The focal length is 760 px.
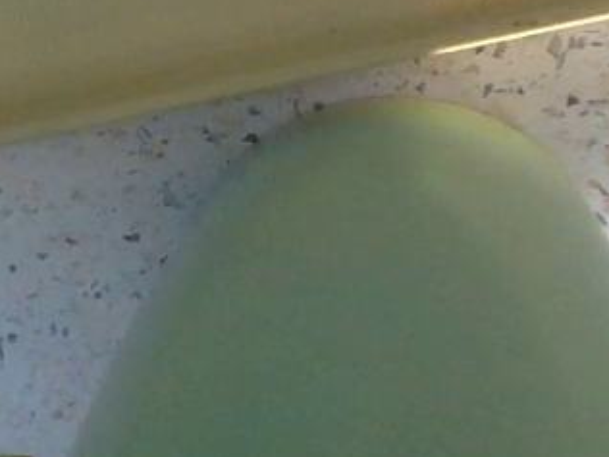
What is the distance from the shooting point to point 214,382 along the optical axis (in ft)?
0.236

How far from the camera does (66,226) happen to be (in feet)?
0.481

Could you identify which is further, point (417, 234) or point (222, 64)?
point (222, 64)

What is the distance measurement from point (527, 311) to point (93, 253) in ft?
0.313

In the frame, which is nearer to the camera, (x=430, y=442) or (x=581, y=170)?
(x=430, y=442)

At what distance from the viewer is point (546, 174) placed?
0.117 meters

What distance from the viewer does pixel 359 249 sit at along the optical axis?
0.082m

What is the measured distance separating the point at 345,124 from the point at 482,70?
2.6cm

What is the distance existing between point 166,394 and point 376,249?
2.6 cm

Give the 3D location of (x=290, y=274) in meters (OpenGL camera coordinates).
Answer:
(-0.001, -0.005, -0.081)

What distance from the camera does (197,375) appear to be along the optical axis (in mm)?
74

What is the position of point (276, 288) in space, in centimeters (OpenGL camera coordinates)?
(-0.3, -0.6, -8.0)

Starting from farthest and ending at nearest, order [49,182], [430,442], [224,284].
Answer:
[49,182] → [224,284] → [430,442]

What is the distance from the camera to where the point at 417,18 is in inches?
4.70

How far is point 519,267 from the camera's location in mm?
83

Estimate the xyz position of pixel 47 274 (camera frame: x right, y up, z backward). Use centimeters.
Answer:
(-5.0, -0.9, -15.2)

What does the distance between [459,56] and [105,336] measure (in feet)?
0.291

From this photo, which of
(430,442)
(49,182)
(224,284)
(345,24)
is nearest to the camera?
(430,442)

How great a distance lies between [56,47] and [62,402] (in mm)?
76

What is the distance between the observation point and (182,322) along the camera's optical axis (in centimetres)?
8.4

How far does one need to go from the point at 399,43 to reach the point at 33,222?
3.03 inches

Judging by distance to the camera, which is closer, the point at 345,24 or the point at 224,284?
the point at 224,284

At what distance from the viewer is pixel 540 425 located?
0.218 feet
